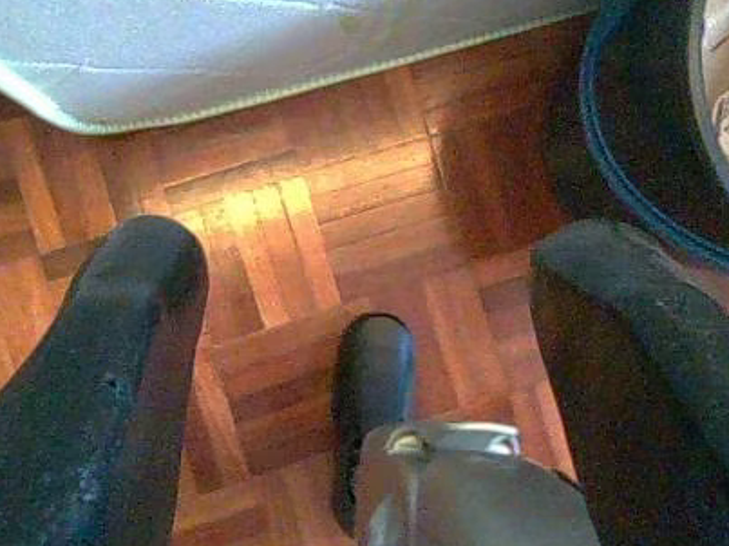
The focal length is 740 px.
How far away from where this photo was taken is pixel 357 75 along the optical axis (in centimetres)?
63.6

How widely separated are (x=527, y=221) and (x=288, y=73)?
0.862ft

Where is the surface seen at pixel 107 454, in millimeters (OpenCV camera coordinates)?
(-22, 15, 61)

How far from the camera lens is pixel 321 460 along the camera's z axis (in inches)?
26.28

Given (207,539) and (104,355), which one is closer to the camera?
(104,355)

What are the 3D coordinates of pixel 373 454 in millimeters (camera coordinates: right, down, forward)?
(4, 97, 397)

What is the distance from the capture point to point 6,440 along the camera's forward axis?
6.0cm

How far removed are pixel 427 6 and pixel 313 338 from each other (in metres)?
0.310

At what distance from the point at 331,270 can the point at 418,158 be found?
0.129 m

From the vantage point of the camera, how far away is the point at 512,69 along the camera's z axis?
0.665 m

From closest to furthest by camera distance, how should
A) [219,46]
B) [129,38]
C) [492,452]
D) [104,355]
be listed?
[104,355] < [492,452] < [129,38] < [219,46]

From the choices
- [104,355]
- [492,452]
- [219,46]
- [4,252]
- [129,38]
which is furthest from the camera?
[4,252]

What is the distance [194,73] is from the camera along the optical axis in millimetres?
486

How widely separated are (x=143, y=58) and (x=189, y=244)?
1.190 ft

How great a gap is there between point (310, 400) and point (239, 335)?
0.087 m

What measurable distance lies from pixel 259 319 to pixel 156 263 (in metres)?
0.577

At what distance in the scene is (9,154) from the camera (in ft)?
2.032

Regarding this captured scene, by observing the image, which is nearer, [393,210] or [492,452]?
[492,452]

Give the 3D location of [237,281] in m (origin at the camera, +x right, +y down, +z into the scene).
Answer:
(-0.115, 0.007, 0.651)

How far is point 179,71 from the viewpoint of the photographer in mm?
469

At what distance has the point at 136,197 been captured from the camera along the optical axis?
0.634 m

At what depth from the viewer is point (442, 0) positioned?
485 mm

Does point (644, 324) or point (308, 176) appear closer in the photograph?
point (644, 324)
